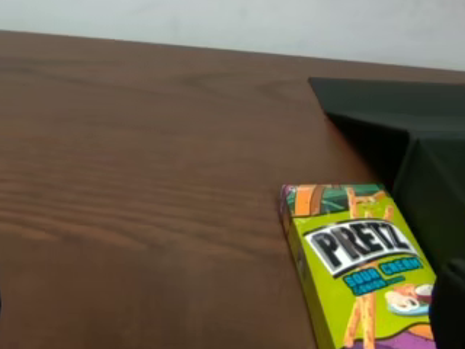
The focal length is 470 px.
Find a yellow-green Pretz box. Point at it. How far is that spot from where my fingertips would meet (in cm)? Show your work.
Where the fingertips would meet: pixel (207, 283), depth ≈ 9.5 cm
Yellow-green Pretz box: pixel (364, 269), depth ≈ 27.6 cm
Forward = object depth - fingertip depth = 27.6 - 9.5 = 18.1 cm
Right of the fingertips ≈ 9.0 cm
Down from the fingertips ≈ 5.6 cm
Straight-line distance = √(forward² + right² + down²) = √(18.1² + 9.0² + 5.6²) = 21.0 cm
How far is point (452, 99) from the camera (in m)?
0.546
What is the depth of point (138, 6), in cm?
61.3
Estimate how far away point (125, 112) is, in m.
0.473
